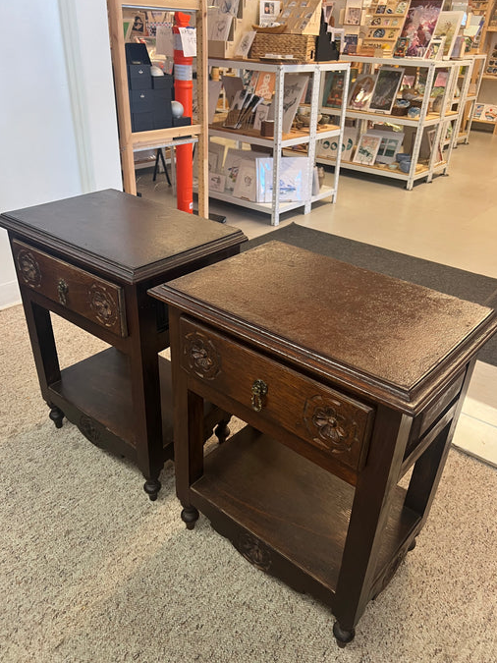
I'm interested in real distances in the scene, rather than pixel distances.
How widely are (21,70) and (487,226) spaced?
331cm

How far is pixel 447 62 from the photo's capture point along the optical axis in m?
4.45

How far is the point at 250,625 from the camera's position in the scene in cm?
121

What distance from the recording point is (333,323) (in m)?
0.99

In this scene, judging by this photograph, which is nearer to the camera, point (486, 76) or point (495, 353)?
point (495, 353)

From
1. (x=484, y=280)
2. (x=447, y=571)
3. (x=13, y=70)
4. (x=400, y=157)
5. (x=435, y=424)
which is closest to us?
(x=435, y=424)

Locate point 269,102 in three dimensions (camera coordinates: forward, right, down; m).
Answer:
(3.94, 0.16, -1.73)

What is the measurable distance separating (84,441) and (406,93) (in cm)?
433

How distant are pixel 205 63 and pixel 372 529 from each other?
259 centimetres

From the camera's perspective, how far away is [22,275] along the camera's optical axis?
1527 millimetres

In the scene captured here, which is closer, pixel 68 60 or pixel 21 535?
pixel 21 535

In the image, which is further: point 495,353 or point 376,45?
point 376,45

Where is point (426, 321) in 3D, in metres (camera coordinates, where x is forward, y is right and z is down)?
(1.01, 0.35, -0.02)

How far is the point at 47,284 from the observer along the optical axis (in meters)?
1.45

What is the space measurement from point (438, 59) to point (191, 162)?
2884mm

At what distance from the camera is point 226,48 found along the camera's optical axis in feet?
11.9

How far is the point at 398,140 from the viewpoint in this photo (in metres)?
4.86

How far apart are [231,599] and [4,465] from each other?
0.84 m

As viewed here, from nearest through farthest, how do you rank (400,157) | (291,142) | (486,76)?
1. (291,142)
2. (400,157)
3. (486,76)

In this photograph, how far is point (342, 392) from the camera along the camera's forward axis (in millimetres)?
890

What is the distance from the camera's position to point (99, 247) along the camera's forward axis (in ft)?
4.22

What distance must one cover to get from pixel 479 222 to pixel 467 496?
3034mm

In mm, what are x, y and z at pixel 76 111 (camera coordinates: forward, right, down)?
(2459, -812, -1037)
